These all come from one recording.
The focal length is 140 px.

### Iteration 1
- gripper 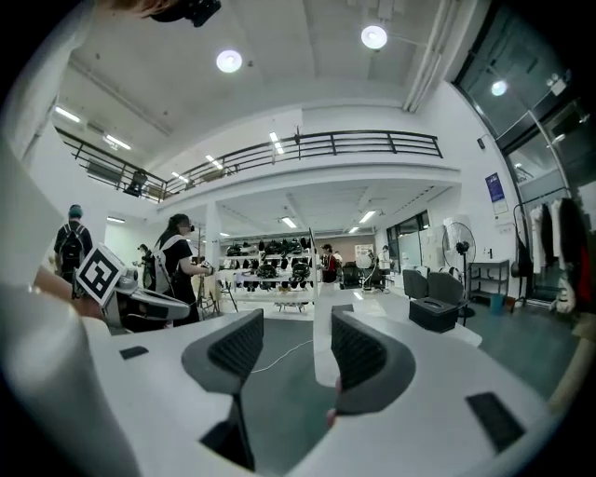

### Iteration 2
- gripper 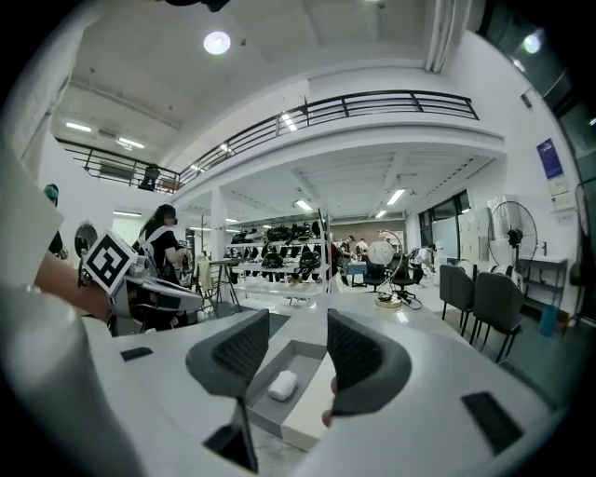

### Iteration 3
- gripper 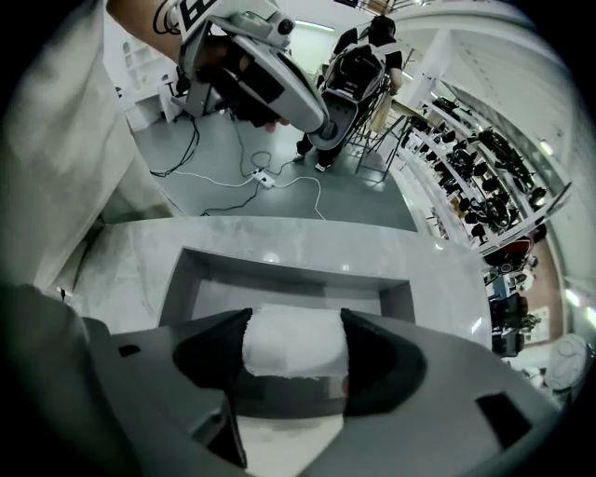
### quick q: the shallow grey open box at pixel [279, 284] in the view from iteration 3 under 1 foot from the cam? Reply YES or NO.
YES.

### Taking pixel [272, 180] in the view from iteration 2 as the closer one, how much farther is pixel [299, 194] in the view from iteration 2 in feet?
2.4 feet.

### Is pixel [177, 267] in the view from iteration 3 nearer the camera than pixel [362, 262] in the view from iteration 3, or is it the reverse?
Pixel [177, 267] in the view from iteration 3.

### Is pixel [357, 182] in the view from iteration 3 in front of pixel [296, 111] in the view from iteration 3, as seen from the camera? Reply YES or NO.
NO.

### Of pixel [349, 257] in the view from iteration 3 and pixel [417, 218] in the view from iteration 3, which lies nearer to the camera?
Pixel [349, 257] in the view from iteration 3.

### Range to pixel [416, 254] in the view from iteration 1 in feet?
12.2 feet.

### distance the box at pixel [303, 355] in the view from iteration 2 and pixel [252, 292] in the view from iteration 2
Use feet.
7.0 feet.

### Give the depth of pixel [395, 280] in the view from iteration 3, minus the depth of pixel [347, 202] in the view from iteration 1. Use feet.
-11.8 feet.

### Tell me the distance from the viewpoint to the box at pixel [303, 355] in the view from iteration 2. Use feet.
1.2 feet.

